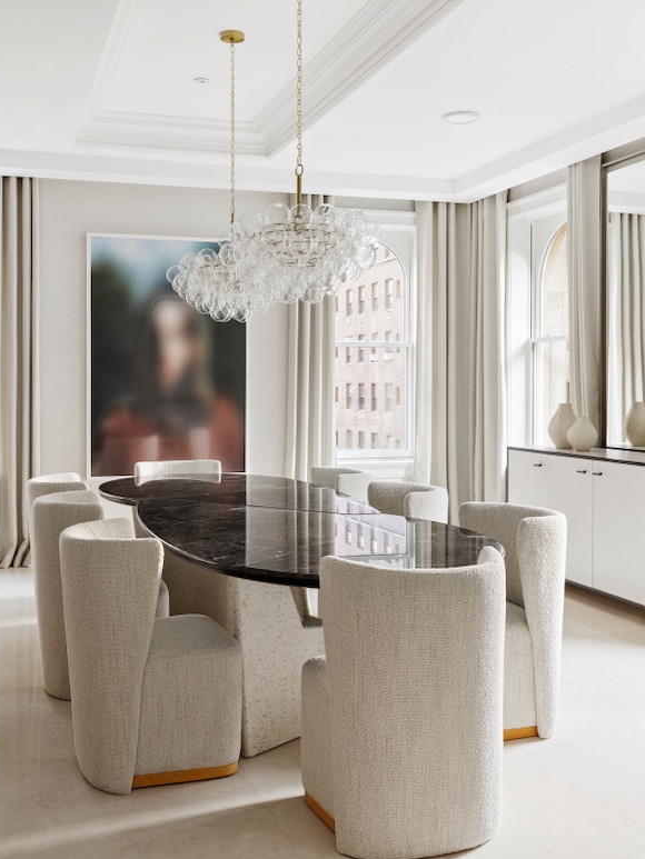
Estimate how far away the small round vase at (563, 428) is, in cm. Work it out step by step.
Opposite edges: (566, 402), (557, 449)
Real span ≈ 31.0 cm
Span in pixels = √((566 − 557)² + (449 − 402)²) = 48 px
Focal length ≈ 920 px
Distance = focal length × real span / span in pixels = 920 × 31.0 / 48 = 594.2 cm
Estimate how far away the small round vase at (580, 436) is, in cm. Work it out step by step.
Opposite edges: (582, 416), (582, 452)
Real span ≈ 22.4 cm
Span in pixels = 452 − 416 = 36 px
Distance = focal length × real span / span in pixels = 920 × 22.4 / 36 = 572.4 cm
